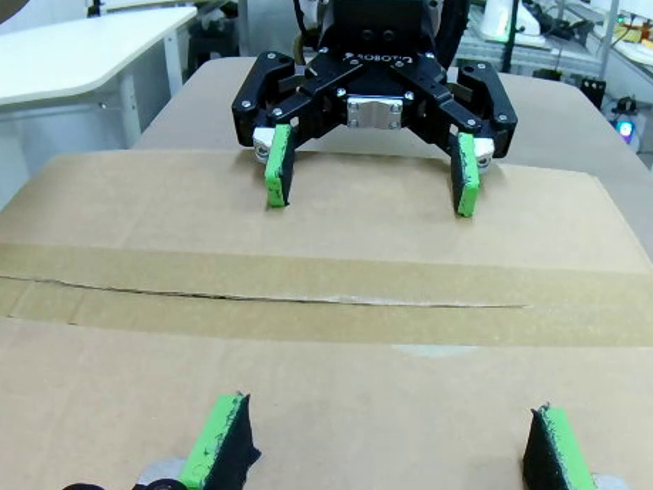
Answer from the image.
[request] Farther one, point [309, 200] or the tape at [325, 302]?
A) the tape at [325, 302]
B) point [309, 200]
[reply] B)
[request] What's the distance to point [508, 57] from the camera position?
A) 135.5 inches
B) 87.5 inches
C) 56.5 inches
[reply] C)
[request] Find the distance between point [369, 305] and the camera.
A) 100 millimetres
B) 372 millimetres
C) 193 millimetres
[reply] C)
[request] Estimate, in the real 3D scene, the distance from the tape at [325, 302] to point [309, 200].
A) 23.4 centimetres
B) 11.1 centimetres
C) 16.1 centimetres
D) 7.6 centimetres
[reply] D)
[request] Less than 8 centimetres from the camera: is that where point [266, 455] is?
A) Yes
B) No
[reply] B)
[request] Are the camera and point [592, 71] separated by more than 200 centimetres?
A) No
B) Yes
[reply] A)
